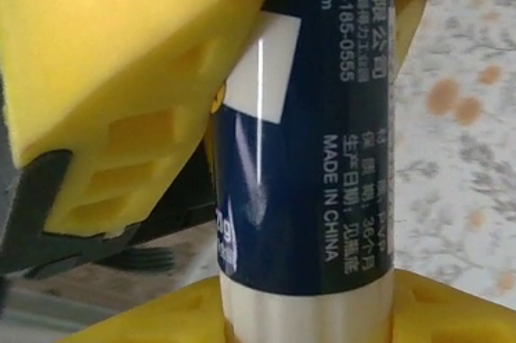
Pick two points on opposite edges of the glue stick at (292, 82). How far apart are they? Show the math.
True size ≈ 2.0 cm
Endpoints: (227, 82), (390, 82)
Size in pixels = 390 - 227 = 163 px
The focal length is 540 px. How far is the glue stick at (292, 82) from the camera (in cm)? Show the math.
Distance = focal length × true size / size in pixels = 540 × 2.0 / 163 = 6.6 cm
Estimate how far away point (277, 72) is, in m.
0.062
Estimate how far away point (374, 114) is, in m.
0.066
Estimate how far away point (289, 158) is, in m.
0.064
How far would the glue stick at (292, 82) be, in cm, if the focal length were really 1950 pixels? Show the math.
Distance = focal length × true size / size in pixels = 1950 × 2.0 / 163 = 23.9 cm
